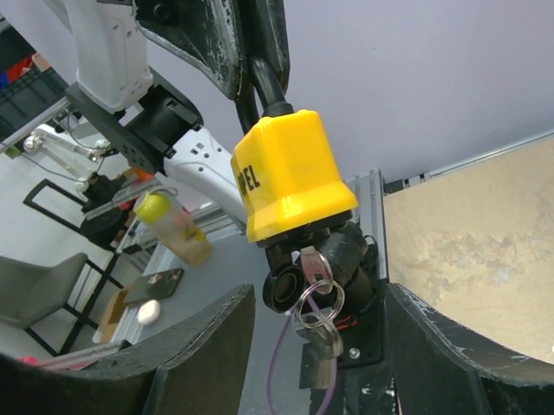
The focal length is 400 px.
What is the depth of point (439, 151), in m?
0.728
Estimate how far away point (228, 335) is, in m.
0.102
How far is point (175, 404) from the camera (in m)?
0.066
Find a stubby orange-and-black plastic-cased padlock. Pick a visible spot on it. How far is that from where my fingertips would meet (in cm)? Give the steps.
Where the fingertips would meet: at (317, 295), depth ~ 14.8 cm
Stubby orange-and-black plastic-cased padlock: at (294, 192), depth ~ 11.3 cm
Forward = object depth - fingertip depth = 11.3 - 14.8 = -3.5 cm
Right of the fingertips ~ -0.6 cm
Down from the fingertips ~ -3.5 cm
Straight-line distance = sqrt(forward**2 + right**2 + down**2) = sqrt((-3.5)**2 + (-0.6)**2 + (-3.5)**2) = 5.0 cm
